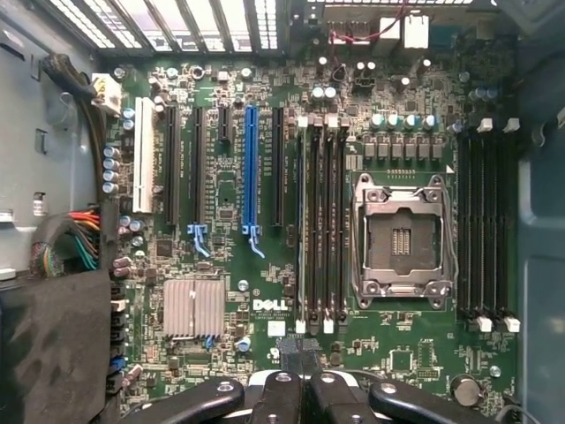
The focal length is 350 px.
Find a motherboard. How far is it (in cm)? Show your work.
Position in the image: (316, 202)
Edge pixels: (119, 233), (513, 227)
Apparent size = √((513 − 119)² + (233 − 227)²) = 394 px
Real size ≈ 30.1 cm
Depth = focal length × real size / apparent size = 350 × 30.1 / 394 = 26.7 cm
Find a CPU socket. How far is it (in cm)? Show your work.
Position in the image: (403, 256)
Edge pixels: (402, 296), (404, 186)
Apparent size = √((404 − 402)² + (296 − 186)²) = 110 px
Real size ≈ 8.4 cm
Depth = focal length × real size / apparent size = 350 × 8.4 / 110 = 26.7 cm
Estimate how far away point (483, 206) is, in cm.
26.8
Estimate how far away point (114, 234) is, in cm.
26.1
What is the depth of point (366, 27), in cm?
25.6
